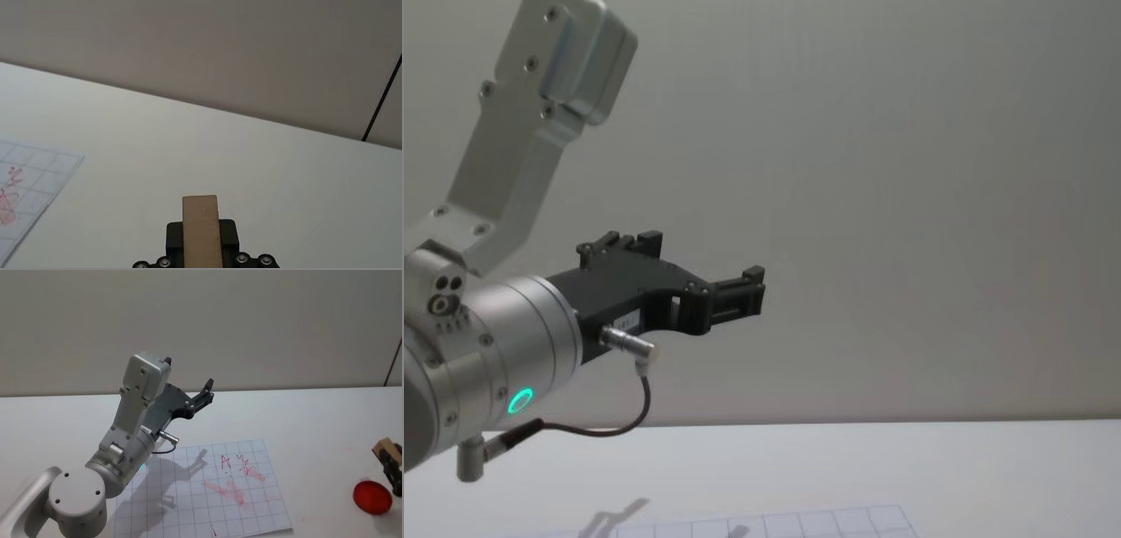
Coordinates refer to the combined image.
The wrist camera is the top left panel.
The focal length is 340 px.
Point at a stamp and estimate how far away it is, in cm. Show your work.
Pixel: (201, 235)
Endpoints: (184, 249), (220, 247)
Size in pixels = sqrt((220 - 184)**2 + (249 - 247)**2) = 36 px
True size ~ 1.6 cm
Distance = focal length * true size / size in pixels = 340 * 1.6 / 36 = 15.1 cm
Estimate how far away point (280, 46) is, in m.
0.435
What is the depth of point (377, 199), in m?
0.359
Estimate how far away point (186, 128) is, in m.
0.430
